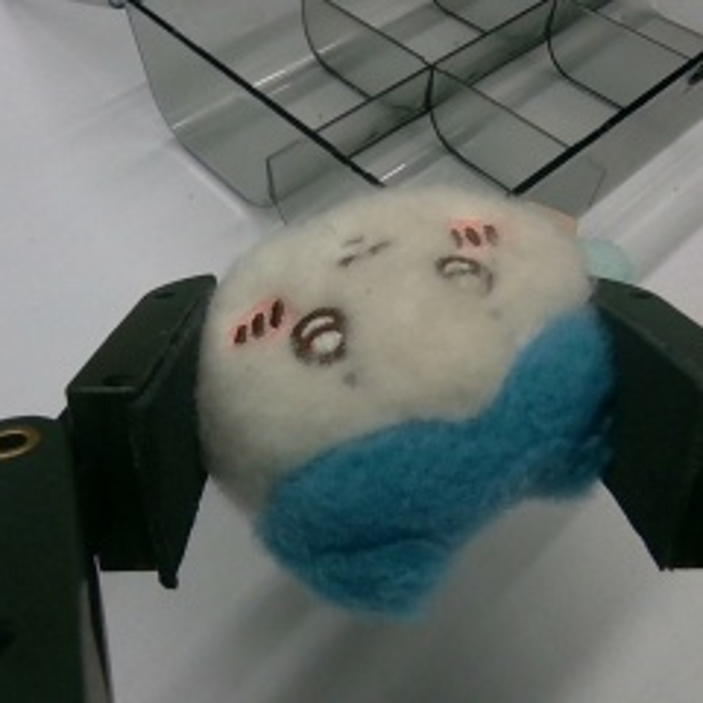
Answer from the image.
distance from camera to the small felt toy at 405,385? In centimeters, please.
That's 7.0 centimetres.

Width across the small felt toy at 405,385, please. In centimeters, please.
Close to 5.6 centimetres.

